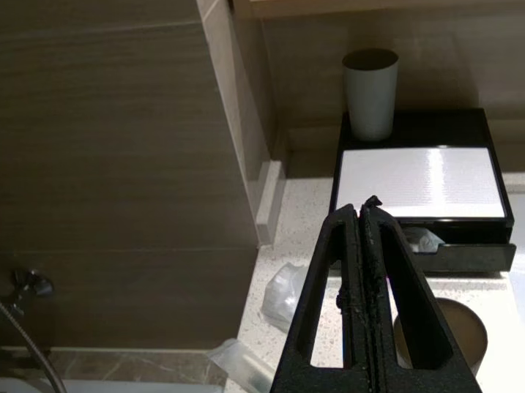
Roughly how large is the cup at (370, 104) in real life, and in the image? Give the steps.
Actual size ≈ 12.3 cm
Edges: (370, 49), (370, 140)
Apparent size = 140 - 49 = 91 px
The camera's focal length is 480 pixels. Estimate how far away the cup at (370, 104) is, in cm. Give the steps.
Depth = focal length * actual size / apparent size = 480 * 12.3 / 91 = 64.9 cm
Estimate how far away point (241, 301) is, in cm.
73.0
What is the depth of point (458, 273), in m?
0.574
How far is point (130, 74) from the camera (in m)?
0.476
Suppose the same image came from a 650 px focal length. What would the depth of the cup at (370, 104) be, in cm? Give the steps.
Depth = focal length * actual size / apparent size = 650 * 12.3 / 91 = 87.9 cm
